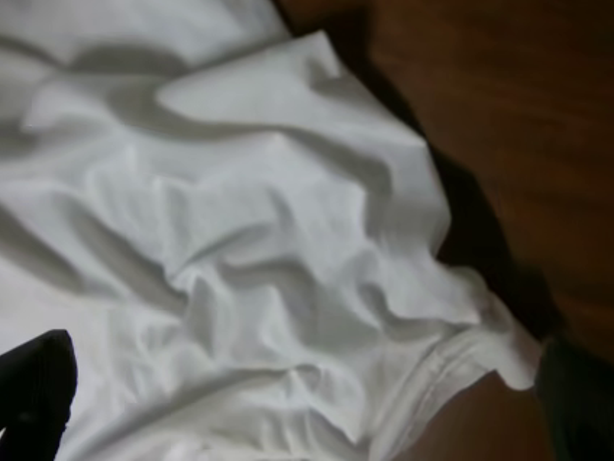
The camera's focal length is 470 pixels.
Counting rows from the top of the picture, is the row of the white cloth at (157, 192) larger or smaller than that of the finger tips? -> smaller
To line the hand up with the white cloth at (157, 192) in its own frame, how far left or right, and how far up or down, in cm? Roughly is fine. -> 8 left, then 3 down
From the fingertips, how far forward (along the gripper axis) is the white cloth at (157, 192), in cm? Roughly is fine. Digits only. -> 16
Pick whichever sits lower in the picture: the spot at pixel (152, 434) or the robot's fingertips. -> the spot at pixel (152, 434)
